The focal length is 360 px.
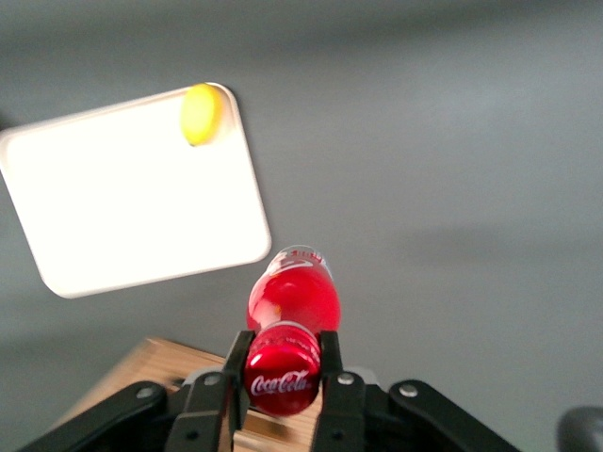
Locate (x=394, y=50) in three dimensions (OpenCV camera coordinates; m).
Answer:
(0.116, -0.230, 0.471)

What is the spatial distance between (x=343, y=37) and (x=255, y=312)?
42.6cm

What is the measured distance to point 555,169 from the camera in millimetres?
496

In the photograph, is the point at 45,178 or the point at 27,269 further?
the point at 27,269

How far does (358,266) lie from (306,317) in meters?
0.392

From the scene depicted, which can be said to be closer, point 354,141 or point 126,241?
point 354,141

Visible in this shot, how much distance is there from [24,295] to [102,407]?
2.057 feet

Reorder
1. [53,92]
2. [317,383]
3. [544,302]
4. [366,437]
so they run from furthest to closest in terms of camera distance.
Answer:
[544,302] > [53,92] > [317,383] > [366,437]

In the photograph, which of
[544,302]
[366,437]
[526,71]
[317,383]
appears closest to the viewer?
[366,437]

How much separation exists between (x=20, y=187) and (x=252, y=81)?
0.385 m

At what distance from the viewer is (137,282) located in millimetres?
564

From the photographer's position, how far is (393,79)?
479 millimetres

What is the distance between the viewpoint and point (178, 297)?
1.858 ft

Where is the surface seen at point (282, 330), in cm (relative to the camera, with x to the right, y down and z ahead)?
(-0.8, 3.6, 12.8)

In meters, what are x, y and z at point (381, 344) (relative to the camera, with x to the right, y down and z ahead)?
(0.118, 0.185, 0.569)

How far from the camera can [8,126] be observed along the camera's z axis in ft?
1.698

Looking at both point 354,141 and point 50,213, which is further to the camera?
point 50,213

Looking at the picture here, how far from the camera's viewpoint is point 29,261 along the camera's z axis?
1.849 ft

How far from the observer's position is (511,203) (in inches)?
20.06

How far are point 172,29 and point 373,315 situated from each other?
1.625 ft

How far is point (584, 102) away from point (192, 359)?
26.12 inches

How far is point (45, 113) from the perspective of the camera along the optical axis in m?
0.511

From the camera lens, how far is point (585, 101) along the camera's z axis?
0.473m
